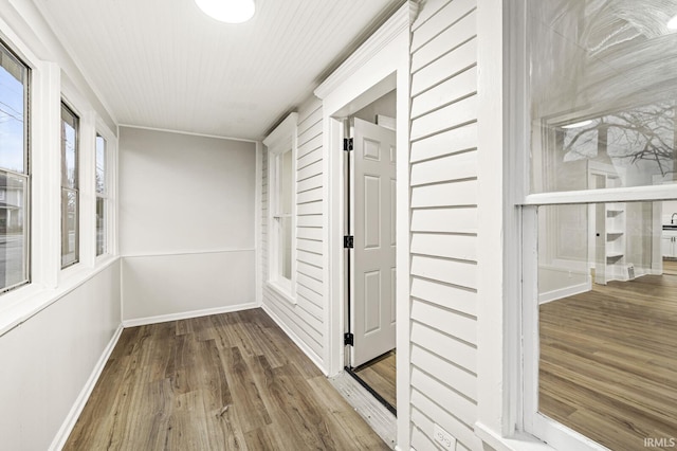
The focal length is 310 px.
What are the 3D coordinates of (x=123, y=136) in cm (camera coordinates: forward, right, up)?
(372, -259, 107)

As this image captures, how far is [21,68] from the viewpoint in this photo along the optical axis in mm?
1644

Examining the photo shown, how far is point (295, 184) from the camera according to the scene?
320 cm

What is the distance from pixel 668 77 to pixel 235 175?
4245 millimetres

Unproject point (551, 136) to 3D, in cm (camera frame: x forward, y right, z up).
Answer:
(106, 73, 31)

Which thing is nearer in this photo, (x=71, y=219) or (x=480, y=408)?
(x=480, y=408)

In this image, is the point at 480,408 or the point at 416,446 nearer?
the point at 480,408

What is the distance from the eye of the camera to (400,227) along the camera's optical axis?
1654 mm

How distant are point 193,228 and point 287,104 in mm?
2161

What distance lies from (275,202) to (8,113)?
2673mm

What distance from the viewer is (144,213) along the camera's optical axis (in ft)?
12.6

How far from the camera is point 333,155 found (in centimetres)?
246

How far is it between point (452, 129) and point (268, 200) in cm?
317

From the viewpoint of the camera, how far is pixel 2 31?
54.6 inches

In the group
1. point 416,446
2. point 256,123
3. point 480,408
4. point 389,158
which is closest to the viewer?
point 480,408

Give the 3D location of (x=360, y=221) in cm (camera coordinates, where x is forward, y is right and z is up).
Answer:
(258, 18, 3)

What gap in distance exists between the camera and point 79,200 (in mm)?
2480

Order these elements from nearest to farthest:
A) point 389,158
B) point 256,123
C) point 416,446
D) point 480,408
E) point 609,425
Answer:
point 609,425 < point 480,408 < point 416,446 < point 389,158 < point 256,123

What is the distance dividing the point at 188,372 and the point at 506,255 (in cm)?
265

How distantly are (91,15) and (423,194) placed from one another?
2068 mm

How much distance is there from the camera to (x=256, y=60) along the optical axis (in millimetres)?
2217

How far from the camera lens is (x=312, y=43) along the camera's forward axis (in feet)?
6.62

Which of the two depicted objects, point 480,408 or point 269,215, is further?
point 269,215
